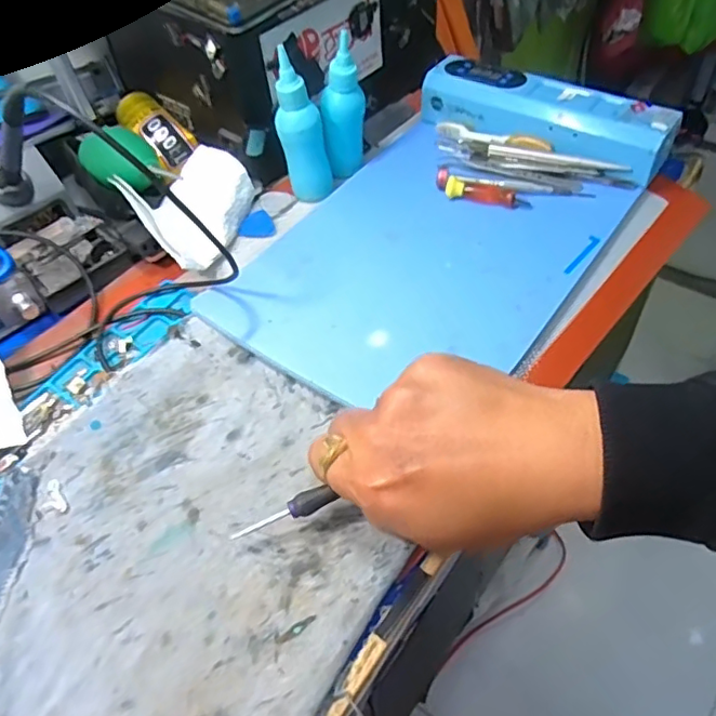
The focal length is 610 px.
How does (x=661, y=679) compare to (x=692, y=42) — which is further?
(x=692, y=42)

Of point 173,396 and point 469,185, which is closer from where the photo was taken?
point 173,396

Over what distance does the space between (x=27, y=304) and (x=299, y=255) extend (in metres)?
0.19

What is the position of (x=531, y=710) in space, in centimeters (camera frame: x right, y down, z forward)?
(27.6, 56.0, 97.0)

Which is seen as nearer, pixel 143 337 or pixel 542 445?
pixel 542 445

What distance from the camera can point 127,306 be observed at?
1.431 feet

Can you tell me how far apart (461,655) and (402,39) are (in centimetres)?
88.0

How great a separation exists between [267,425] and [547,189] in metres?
0.29

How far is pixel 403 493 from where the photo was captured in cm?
27.2

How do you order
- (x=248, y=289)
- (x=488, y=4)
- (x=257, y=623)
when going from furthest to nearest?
(x=488, y=4)
(x=248, y=289)
(x=257, y=623)

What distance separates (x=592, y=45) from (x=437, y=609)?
5.075ft

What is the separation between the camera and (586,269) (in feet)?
1.41

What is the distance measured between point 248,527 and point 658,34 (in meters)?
1.52

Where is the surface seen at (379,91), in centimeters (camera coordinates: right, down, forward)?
(2.0, -25.5, 58.3)

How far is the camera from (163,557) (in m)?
0.32

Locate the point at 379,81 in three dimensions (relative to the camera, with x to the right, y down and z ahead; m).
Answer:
(0.020, -0.261, 0.575)

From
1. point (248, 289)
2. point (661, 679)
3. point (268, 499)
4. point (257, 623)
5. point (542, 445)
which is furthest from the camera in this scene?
point (661, 679)

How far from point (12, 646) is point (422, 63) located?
0.57 metres

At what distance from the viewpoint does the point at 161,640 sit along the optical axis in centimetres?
29.7

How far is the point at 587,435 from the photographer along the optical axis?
252mm

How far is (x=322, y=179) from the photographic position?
1.653 ft

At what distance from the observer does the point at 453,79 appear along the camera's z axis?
1.753ft

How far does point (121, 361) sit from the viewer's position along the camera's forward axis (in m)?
0.41
